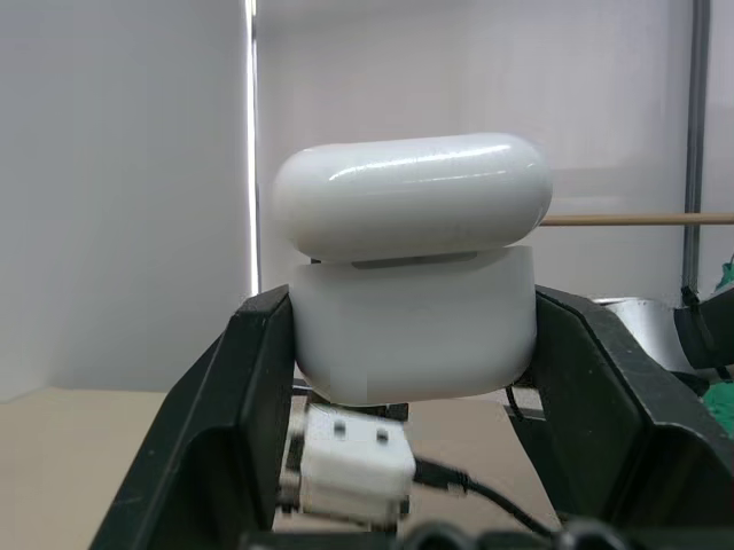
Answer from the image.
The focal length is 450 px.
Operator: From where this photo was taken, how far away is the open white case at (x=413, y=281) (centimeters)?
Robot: That's 8.7cm.
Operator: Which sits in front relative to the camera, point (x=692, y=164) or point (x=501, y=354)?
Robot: Point (x=501, y=354).
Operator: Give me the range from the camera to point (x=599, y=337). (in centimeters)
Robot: The camera is 6.9cm from point (x=599, y=337).
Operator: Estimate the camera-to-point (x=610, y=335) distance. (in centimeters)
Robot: I'd estimate 7.0cm.
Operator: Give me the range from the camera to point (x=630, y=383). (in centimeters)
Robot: About 6.2cm from the camera.
